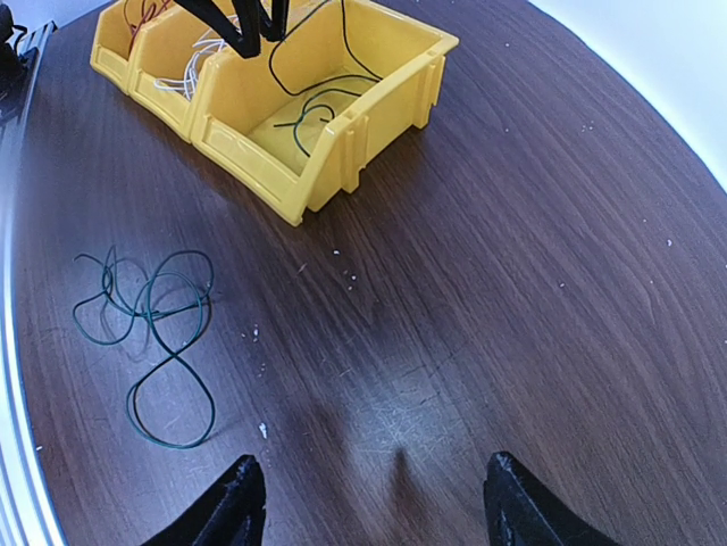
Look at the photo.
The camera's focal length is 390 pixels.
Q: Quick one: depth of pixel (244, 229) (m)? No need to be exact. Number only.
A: 0.27
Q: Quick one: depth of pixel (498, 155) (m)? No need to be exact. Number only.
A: 0.30
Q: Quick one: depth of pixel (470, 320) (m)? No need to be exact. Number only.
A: 0.24
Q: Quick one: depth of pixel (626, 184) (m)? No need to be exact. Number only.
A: 0.30
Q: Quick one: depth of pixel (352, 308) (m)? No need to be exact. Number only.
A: 0.24
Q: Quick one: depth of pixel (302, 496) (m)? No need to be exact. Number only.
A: 0.20
